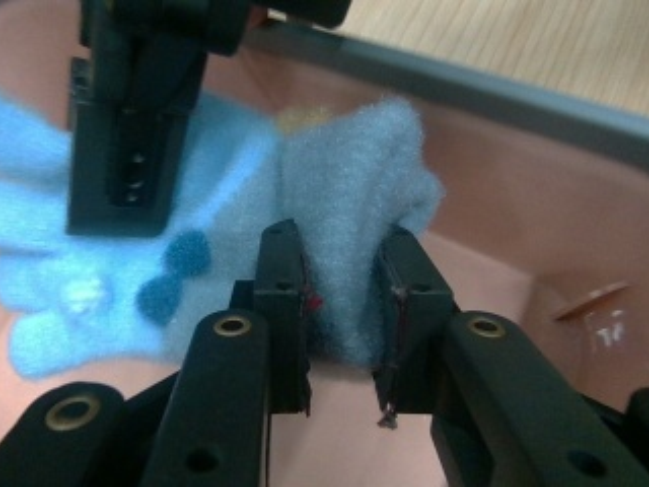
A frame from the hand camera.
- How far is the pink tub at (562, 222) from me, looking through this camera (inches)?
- 5.1 in
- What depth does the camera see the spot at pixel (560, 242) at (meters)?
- 0.138 m
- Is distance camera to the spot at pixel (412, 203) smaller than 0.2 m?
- yes
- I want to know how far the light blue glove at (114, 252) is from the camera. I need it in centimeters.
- 10.0 cm
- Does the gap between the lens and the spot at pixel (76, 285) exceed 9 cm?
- yes
